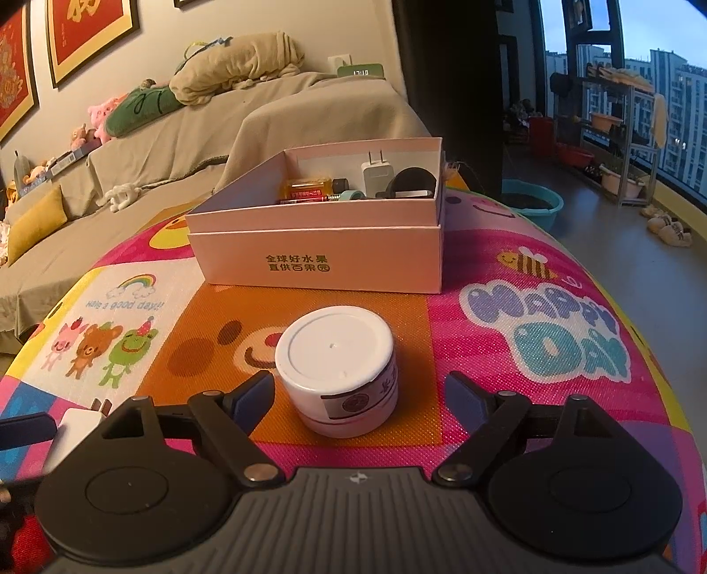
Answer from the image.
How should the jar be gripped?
Around its sides, gently but firmly.
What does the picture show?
A gripper faces a white jar on a table with a colourful cartoon cover, with a pink open box behind it and a covered sofa in the background.
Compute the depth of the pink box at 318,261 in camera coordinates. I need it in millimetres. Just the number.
228
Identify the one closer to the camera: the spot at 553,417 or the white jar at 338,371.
spot at 553,417
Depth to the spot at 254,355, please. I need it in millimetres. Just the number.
201
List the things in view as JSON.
["white jar", "pink box", "charger plug", "colourful tablecloth", "covered sofa", "yellow cushion", "soft toys", "wall pictures", "basin", "shelf rack", "shoes", "window"]
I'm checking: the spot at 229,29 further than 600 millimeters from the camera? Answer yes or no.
yes
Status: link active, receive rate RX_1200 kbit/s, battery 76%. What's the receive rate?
RX_1200 kbit/s
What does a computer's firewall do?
Filters network traffic.
